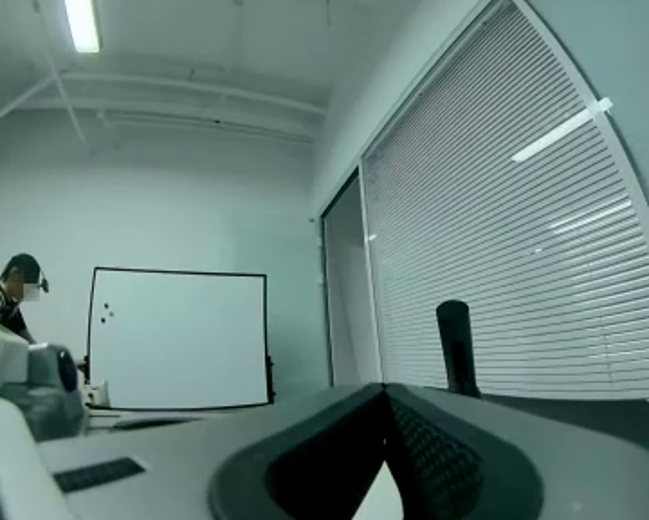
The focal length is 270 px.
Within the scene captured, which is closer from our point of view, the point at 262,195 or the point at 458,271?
the point at 458,271

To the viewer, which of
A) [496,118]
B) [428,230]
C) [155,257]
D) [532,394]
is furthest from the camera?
[155,257]

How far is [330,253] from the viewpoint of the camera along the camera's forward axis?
242.9 centimetres

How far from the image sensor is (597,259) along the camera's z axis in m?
0.429

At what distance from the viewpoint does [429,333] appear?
3.287 feet

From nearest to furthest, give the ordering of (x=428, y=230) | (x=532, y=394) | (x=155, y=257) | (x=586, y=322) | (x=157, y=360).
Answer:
1. (x=586, y=322)
2. (x=532, y=394)
3. (x=428, y=230)
4. (x=157, y=360)
5. (x=155, y=257)

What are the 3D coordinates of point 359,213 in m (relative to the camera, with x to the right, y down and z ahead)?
(0.245, -0.331, 1.931)

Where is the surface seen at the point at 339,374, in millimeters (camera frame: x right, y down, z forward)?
(99, 931, 2139)

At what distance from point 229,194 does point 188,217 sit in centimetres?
42.2

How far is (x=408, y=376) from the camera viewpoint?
1117 mm

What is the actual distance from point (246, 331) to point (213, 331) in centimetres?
19.4

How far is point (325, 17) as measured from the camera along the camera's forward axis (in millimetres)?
1811

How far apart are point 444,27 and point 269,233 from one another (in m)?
2.006

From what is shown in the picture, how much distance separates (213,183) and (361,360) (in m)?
2.074

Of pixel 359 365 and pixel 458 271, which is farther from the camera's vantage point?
pixel 359 365

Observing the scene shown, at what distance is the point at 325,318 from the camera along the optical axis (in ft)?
7.517

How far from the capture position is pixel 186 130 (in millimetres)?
2630

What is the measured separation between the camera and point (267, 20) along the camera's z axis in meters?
1.844

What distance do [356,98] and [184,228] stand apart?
174.9 cm

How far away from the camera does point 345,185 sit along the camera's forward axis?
1.988 m

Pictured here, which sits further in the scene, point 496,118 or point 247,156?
point 247,156

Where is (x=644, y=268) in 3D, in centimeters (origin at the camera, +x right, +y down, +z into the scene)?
(65.5, 2.0, 32.2)

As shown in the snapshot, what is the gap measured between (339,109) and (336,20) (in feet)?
2.487
